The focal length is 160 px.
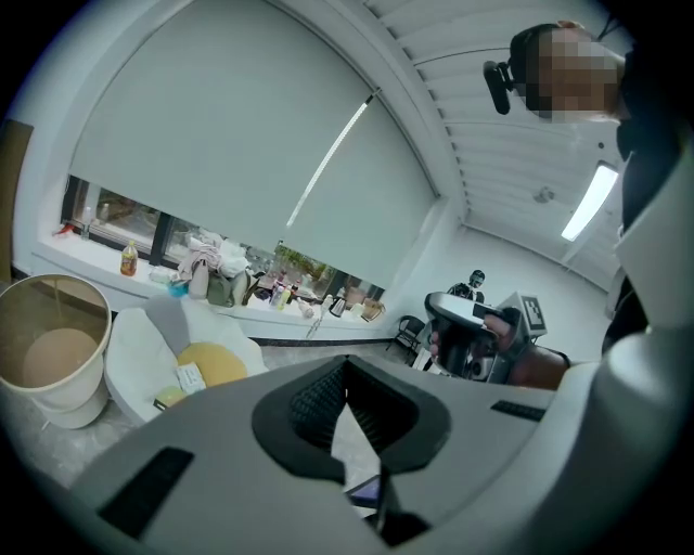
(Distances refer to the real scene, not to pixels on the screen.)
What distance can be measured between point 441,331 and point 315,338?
1618mm

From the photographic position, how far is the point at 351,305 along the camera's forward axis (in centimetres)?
217.0

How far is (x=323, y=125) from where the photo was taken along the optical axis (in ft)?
3.251

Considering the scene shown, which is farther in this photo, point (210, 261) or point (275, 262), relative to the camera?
point (275, 262)

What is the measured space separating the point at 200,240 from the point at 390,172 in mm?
1924

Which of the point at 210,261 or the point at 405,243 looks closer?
the point at 210,261

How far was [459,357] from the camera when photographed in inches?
7.32

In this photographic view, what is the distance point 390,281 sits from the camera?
7.764ft

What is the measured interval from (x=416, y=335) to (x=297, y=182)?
2.793m

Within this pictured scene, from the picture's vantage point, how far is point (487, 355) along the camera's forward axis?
16.9cm

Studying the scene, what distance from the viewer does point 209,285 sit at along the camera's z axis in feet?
2.865

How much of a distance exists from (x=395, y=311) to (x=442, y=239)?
1466mm

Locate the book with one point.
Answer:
[169, 398]

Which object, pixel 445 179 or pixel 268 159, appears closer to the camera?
pixel 268 159

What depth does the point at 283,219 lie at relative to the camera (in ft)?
3.816

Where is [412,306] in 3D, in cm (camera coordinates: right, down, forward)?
(119.2, 54.5, 278.8)

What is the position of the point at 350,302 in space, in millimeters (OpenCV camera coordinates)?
(62, 363, 2164)

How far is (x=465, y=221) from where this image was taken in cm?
265.6
